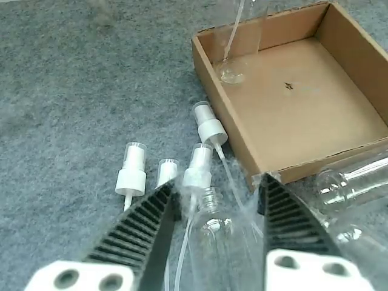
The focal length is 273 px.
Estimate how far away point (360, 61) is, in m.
0.262
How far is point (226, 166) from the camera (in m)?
0.232
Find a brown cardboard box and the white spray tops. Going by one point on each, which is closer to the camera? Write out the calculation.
Brown cardboard box: at (302, 103), depth ≈ 26.4 cm
White spray tops: at (131, 170), depth ≈ 21.4 cm
Depths: 21.4 < 26.4
Closer: white spray tops
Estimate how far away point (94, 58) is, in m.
0.298
